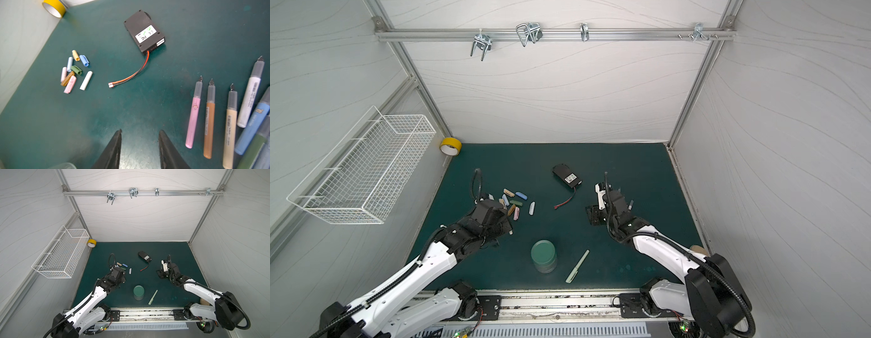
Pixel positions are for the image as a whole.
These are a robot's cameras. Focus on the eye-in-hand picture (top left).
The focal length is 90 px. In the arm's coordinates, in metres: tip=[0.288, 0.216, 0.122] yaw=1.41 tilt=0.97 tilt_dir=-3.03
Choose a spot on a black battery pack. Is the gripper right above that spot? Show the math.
Black battery pack: pixel (144, 32)
Spot straight below the gripper: (159, 133)
Error right in the image ≈ -0.010 m
Error up in the image ≈ 0.228 m
Image right, in the arm's axes = (cos(yaw), sin(yaw)) = (cos(1.41), sin(1.41)) = (0.160, 0.987)
Image up, in the arm's axes = (-sin(yaw), cos(yaw)) = (-0.987, 0.160)
Move = error right * image right + error up * image up = -0.010 * (0.160, 0.987) + 0.228 * (-0.987, 0.160) = (-0.227, 0.027) m
Target = tip + move = (0.288, 0.216) + (-0.227, 0.027) = (0.061, 0.243) m
Length of the move = sqrt((-0.227)^2 + 0.027^2) = 0.229 m
Lined up (within 0.02 m)? 0.229 >= 0.02, so no
